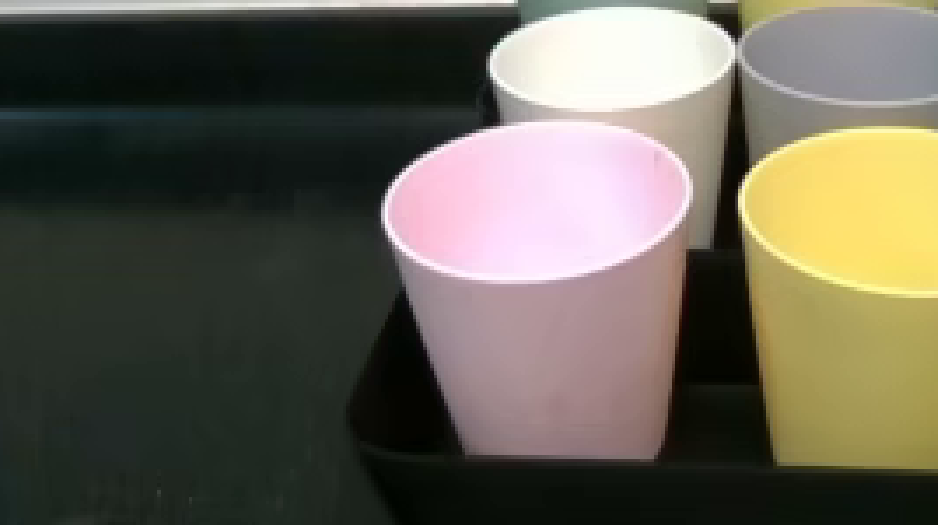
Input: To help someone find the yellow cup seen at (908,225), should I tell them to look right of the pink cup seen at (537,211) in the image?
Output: yes
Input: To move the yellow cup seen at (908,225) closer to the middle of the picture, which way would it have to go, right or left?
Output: left
